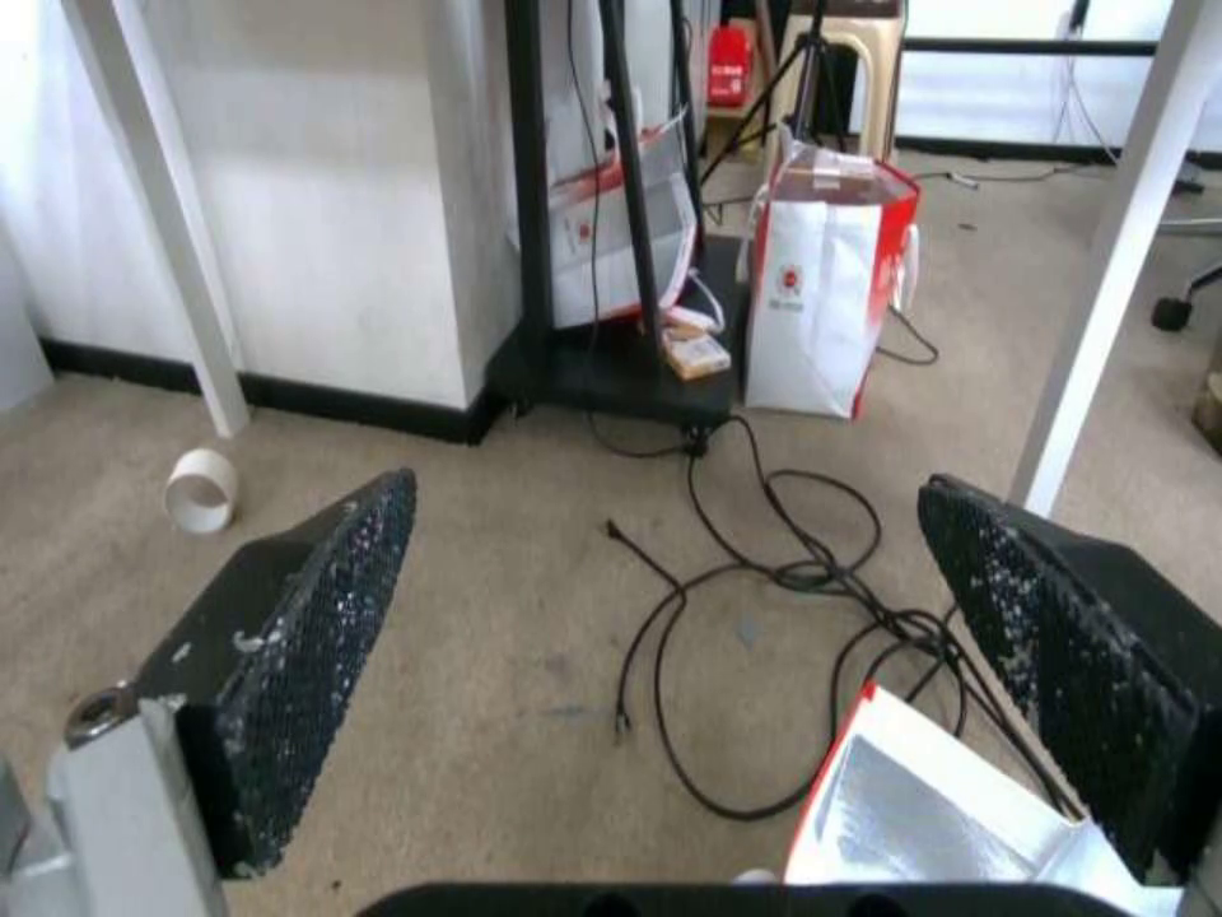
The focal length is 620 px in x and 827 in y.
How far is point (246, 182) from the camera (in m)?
0.93
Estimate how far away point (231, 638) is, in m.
0.07
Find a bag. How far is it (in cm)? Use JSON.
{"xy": [834, 214], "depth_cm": 96.0}
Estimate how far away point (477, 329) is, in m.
1.00
